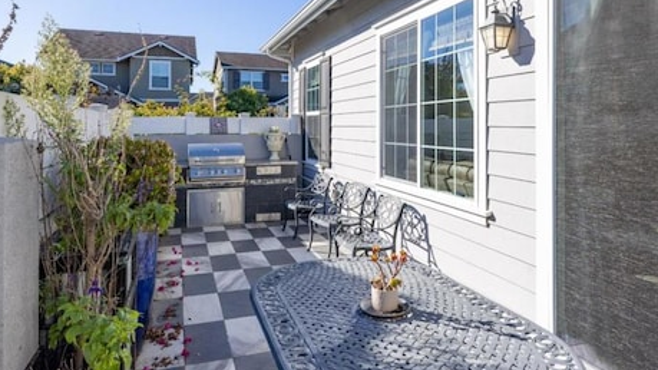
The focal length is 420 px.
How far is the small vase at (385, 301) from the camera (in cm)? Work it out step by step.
Edges: (370, 300), (400, 300)
Real span ≈ 13.6 cm
Apparent span = 400 − 370 = 30 px
Depth = focal length × real span / apparent span = 420 × 13.6 / 30 = 190.4 cm
